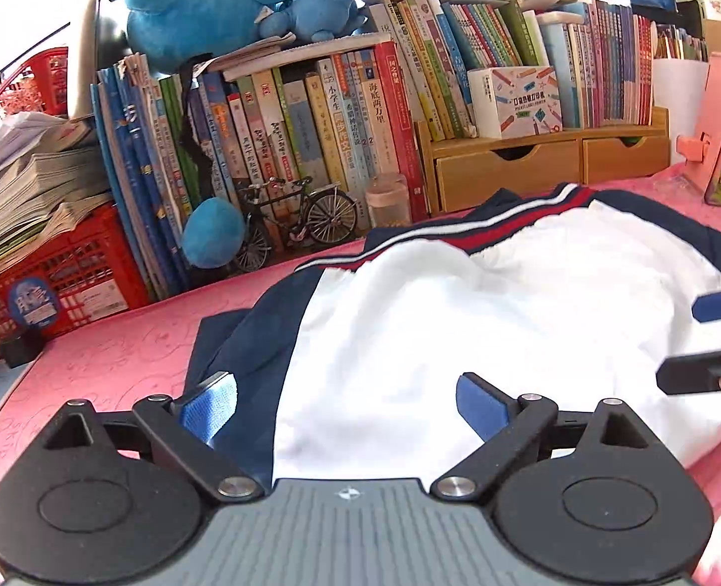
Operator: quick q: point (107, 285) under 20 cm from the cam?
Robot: No
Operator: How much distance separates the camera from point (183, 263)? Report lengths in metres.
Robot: Approximately 0.406 m
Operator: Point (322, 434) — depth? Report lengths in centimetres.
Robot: Approximately 16.7 cm
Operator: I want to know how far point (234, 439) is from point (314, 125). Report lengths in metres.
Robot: Approximately 0.383 m
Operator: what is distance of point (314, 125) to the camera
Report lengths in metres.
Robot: Approximately 0.431 m
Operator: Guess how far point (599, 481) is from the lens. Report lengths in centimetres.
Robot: Approximately 5.3 cm
